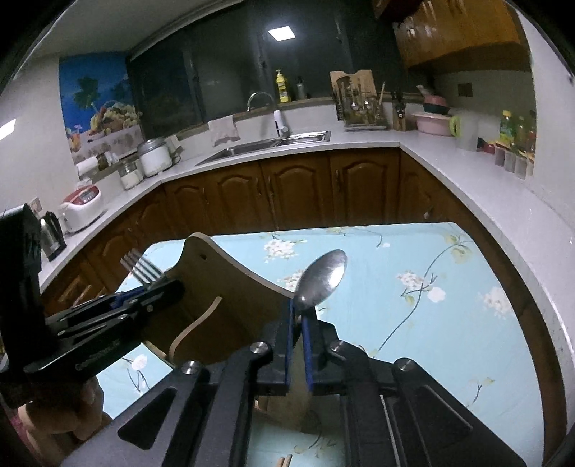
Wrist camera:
**Determine whether point (398, 109) is located at a distance greater than 300cm from the camera. Yes or no?**
No.

**The holder at pixel (229, 287) — depth, in cm?**
14.9

**Calculate the distance from the U-shaped white counter at pixel (467, 187) to point (398, 109). Answer in cm.**
97.3

**How far is point (296, 134) from the holder at pixel (229, 287), in cm?**
152.9

**How far apart, point to point, are point (317, 351) and point (146, 337), in cm?**
15.8

**Determine the distance from point (351, 168) to point (180, 160). Answer in cm.**
149.5

**Quick one: depth of the U-shaped white counter at pixel (467, 187), in cm?**
40.6

**distance camera point (317, 351)
Answer in cm.**
7.8

